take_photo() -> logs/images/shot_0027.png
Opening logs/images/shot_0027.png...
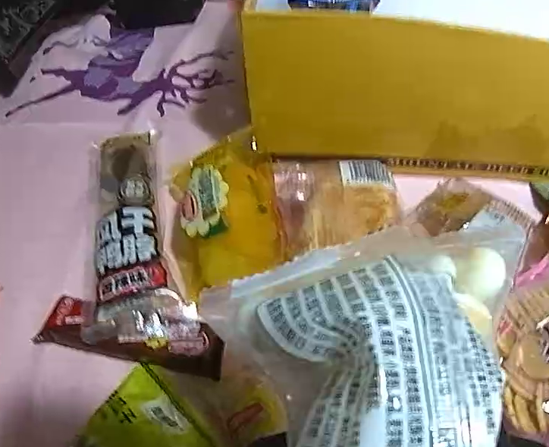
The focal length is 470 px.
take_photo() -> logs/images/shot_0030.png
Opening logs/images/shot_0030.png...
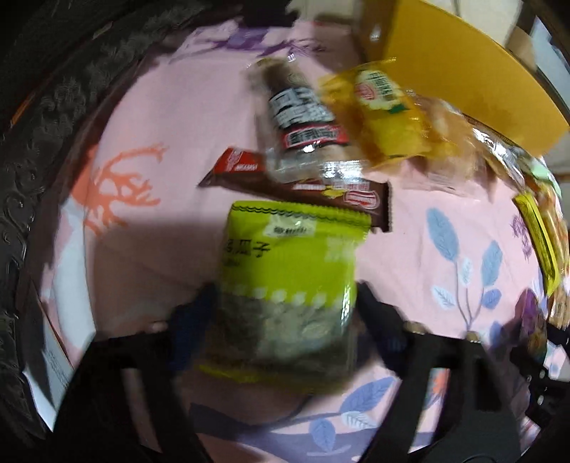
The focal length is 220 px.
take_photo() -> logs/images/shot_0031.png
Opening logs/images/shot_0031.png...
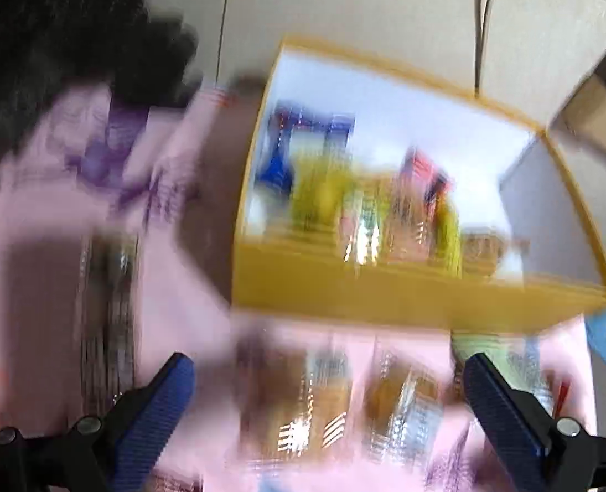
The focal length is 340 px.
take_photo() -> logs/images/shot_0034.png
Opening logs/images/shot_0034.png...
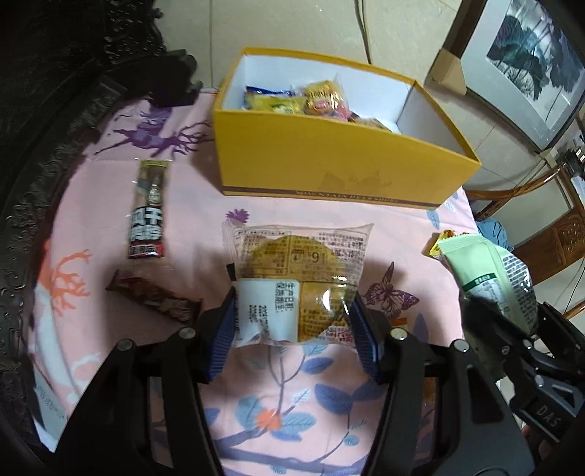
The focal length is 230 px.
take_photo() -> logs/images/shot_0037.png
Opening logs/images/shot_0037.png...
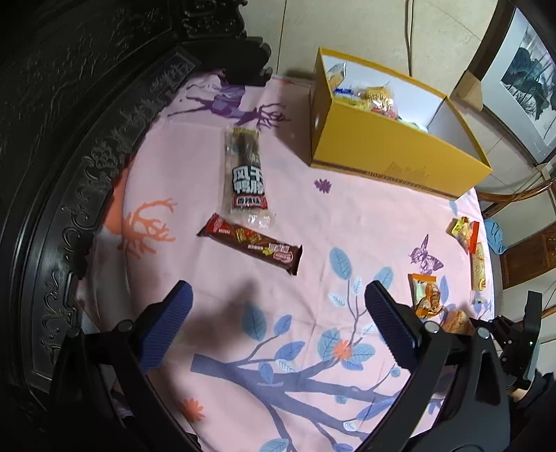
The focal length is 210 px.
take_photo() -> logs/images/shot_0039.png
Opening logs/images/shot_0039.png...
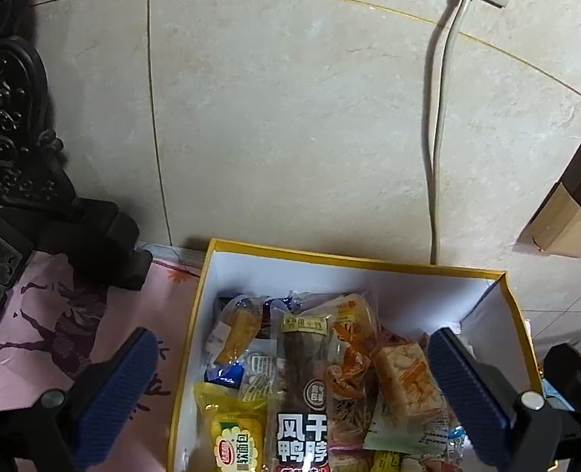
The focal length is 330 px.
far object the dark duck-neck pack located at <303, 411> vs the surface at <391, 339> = the surface at <391, 339>
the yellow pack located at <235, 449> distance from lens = 21.5 centimetres
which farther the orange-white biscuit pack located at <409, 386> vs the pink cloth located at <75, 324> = the pink cloth
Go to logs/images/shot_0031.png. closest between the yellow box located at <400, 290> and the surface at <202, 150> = the yellow box located at <400, 290>
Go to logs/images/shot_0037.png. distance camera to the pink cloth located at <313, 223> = 27.4 centimetres
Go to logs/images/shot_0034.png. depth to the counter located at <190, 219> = 24.4 centimetres
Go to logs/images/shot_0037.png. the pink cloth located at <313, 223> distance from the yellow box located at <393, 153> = 15.1 centimetres
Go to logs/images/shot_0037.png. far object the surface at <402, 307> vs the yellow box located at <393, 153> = the yellow box located at <393, 153>
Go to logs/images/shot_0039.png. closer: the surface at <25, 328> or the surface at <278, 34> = the surface at <278, 34>
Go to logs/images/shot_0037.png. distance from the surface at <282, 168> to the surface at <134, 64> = 30.4 centimetres
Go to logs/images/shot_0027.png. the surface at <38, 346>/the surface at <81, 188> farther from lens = the surface at <81, 188>
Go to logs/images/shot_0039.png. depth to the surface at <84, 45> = 23.8 centimetres
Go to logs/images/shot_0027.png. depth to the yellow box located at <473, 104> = 25.2 centimetres
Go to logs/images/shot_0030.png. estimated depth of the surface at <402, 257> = 12.4 centimetres
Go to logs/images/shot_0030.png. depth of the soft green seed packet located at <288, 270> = 10.4 centimetres
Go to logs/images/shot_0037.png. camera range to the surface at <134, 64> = 21.0 centimetres
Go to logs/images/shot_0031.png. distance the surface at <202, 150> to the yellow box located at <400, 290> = 25.4 centimetres
